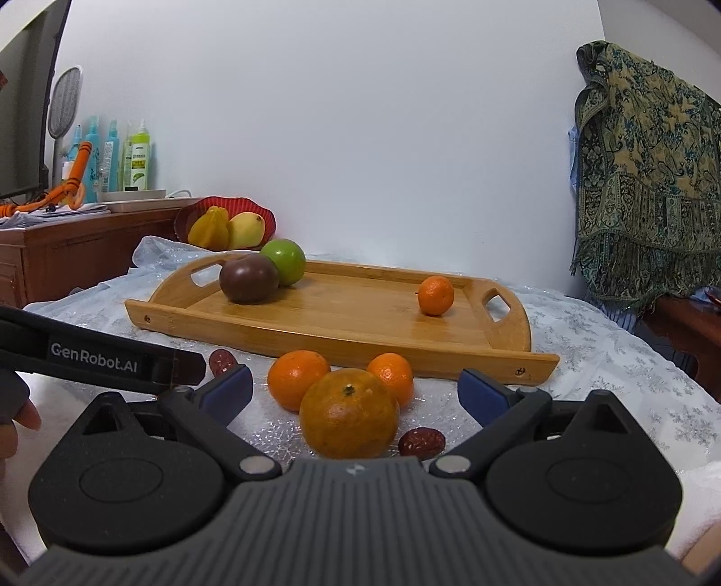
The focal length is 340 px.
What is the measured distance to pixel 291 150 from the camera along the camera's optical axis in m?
0.746

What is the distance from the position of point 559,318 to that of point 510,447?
1.327 feet

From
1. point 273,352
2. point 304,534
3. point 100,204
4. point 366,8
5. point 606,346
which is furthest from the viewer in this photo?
point 366,8

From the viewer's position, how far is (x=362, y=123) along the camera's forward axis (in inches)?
27.93

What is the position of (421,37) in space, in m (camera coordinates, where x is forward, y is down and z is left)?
(0.632, -0.601, -0.152)

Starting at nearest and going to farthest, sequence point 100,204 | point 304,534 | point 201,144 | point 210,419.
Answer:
1. point 304,534
2. point 210,419
3. point 100,204
4. point 201,144

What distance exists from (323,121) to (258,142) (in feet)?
0.557

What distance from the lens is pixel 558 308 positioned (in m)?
0.459

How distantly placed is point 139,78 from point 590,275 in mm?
1332

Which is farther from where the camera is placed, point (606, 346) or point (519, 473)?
point (606, 346)

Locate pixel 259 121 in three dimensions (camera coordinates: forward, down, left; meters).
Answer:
(0.737, -0.415, 0.245)

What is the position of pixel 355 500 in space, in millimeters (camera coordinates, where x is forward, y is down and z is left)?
(48, 35, 0)

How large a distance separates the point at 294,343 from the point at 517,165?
2.251ft

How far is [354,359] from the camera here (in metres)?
0.241

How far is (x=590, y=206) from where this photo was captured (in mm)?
623

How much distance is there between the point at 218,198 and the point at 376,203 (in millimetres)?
374

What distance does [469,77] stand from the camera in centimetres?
64.3

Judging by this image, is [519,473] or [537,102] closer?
[519,473]

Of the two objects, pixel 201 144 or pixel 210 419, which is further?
pixel 201 144

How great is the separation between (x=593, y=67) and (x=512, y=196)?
45.2 cm

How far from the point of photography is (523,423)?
70 millimetres

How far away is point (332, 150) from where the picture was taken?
73.4 centimetres

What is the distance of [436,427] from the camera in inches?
7.45
